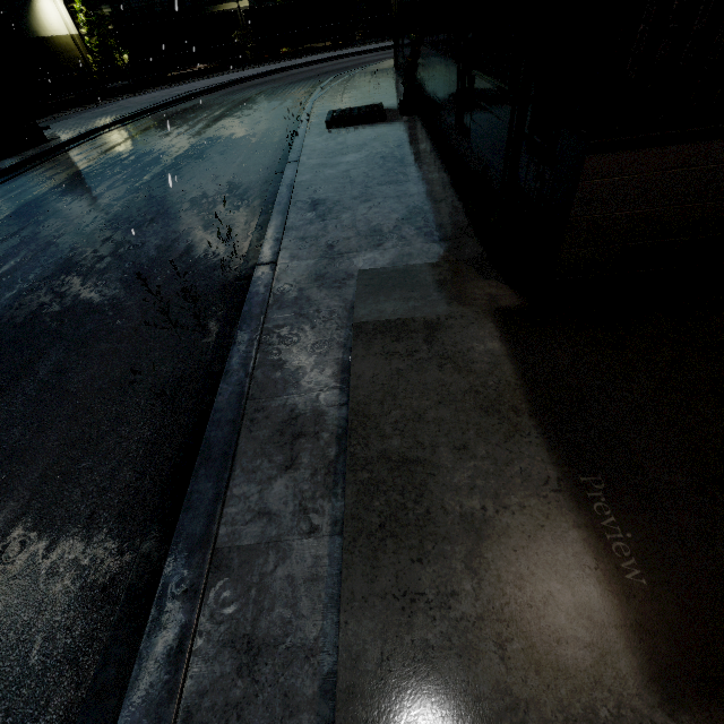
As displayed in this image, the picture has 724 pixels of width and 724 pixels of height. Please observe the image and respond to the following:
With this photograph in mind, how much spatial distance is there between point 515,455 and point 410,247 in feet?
12.3

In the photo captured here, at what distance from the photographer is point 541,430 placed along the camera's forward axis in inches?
106

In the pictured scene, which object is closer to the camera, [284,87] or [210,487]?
[210,487]

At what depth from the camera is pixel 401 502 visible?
2424mm

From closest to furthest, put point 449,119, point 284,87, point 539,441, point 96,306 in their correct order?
1. point 539,441
2. point 96,306
3. point 449,119
4. point 284,87

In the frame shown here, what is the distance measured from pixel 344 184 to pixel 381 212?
1855 mm

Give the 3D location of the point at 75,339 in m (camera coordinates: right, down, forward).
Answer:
(-4.13, -0.32, 5.21)

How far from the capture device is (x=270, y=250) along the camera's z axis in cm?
588

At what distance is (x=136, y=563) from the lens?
9.07ft

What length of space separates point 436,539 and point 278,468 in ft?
4.54

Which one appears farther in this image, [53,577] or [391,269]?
[391,269]

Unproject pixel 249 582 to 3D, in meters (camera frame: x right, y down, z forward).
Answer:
(-0.75, 1.46, 2.40)

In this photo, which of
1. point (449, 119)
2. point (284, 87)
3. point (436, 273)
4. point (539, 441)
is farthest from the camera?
point (284, 87)

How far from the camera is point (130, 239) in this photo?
7750 mm

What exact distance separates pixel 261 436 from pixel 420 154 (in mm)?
8213

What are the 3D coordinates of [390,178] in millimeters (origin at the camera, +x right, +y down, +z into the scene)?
(619, -3941, 7762)

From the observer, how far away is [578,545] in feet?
6.94

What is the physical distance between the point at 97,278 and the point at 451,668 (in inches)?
303

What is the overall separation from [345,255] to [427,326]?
2.38 m

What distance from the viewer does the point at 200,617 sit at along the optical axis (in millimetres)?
2287

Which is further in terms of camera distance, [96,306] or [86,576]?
[96,306]

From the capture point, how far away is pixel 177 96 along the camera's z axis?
24.8m

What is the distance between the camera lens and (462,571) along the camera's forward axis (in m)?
2.09
